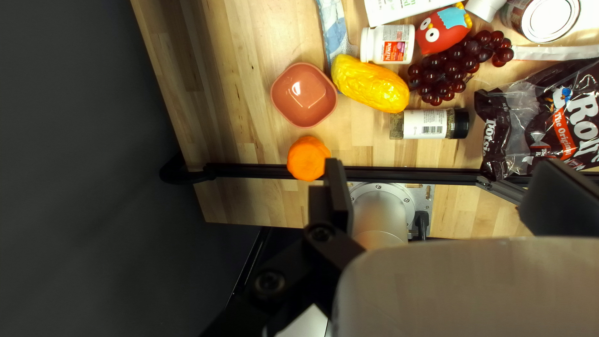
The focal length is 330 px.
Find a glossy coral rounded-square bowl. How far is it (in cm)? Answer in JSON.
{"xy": [302, 89], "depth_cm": 51.4}
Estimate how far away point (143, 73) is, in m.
0.589
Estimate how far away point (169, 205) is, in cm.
66.5
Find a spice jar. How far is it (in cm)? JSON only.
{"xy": [440, 123], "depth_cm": 46.2}
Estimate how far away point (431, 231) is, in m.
0.623
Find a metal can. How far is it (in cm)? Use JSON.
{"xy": [541, 19], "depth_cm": 34.2}
